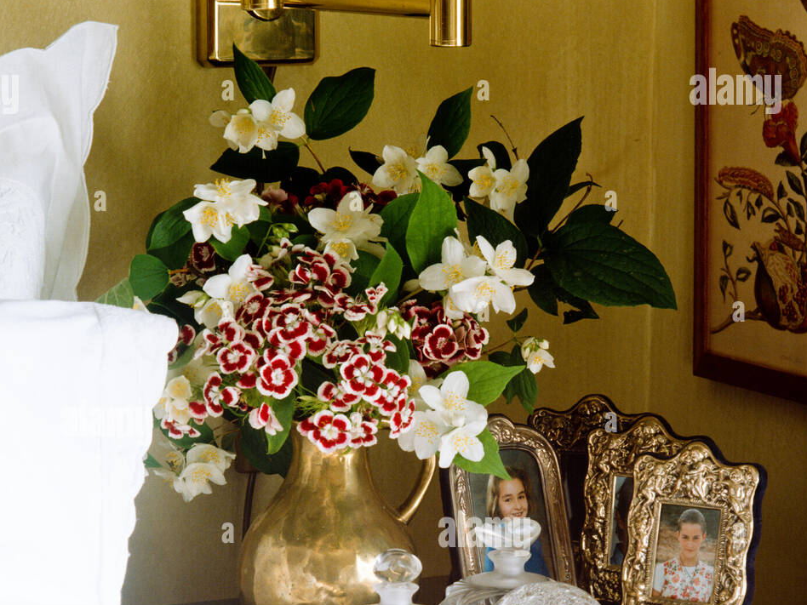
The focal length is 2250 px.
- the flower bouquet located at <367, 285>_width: 35 cm.
